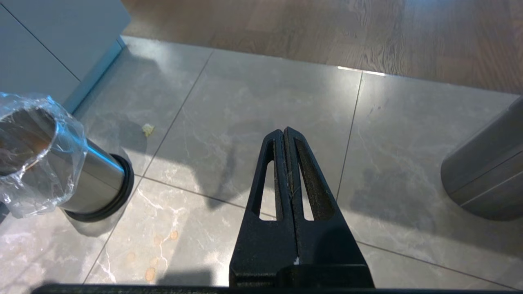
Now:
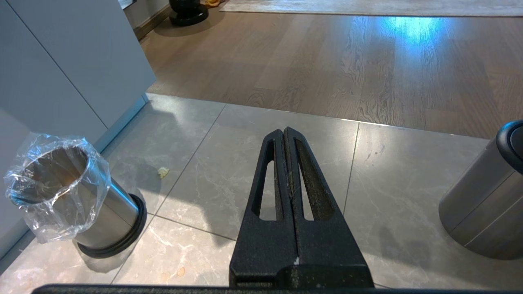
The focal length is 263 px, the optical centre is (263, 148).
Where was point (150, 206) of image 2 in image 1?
[137, 167]
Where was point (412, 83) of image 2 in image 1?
[424, 25]
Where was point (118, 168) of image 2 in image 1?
[98, 125]
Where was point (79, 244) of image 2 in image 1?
[65, 210]
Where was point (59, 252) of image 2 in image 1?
[45, 216]
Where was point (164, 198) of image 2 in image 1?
[151, 159]
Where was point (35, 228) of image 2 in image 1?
[7, 201]
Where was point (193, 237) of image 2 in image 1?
[184, 200]
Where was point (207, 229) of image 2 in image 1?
[199, 191]
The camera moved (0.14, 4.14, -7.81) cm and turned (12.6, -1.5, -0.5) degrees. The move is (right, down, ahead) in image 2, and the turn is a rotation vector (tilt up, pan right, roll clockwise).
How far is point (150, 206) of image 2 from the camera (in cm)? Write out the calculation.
In image 1: (137, 167)
Lens distortion: small
Corrected for the turn = (137, 167) rotated by (-12.6, 1.5, 0.5) degrees = (140, 225)
Disparity in y = 225 - 206 = 19 px
Pixels from centre = 225 - 148 = 77 px
Depth = (focal length · move down - pixels from centre · move ahead) / disparity = (263 · 4.14 - 77 · (-7.81)) / 19 = (1088.82 - (-601.37)) / 19 = 1690.19 / 19 = 89.0 cm
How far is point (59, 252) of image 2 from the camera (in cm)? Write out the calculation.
In image 1: (45, 216)
Lens distortion: small
Corrected for the turn = (45, 216) rotated by (-12.6, 1.5, 0.5) degrees = (38, 278)
Disparity in y = 278 - 252 = 26 px
Pixels from centre = 278 - 148 = 130 px
Depth = (focal length · move down - pixels from centre · move ahead) / disparity = (263 · 4.14 - 130 · (-7.81)) / 26 = (1088.82 - (-1015.3)) / 26 = 2104.12 / 26 = 80.9 cm
